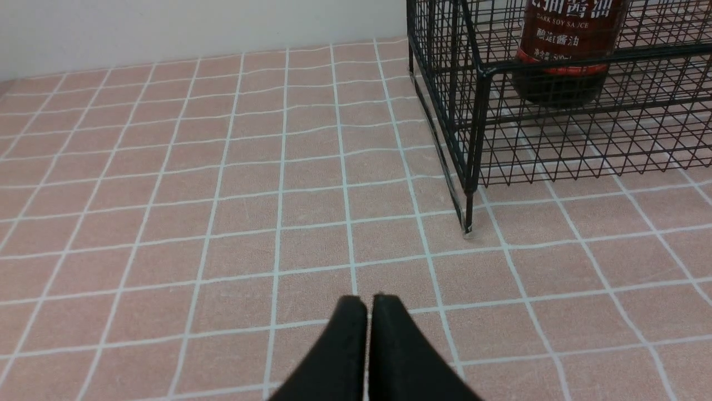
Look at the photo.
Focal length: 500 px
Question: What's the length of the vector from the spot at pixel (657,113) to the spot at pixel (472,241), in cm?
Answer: Straight line: 23.5 centimetres.

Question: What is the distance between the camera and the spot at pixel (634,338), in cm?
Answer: It's roughly 29.5 centimetres from the lens.

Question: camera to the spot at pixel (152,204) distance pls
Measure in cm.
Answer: It's roughly 40.7 centimetres from the lens.

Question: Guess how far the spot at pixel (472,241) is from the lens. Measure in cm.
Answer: Looks like 35.8 centimetres.

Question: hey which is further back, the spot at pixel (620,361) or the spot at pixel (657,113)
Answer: the spot at pixel (657,113)

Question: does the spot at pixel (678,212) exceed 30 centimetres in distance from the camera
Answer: Yes

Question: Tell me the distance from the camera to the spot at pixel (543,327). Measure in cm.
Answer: 30.3 centimetres or so.

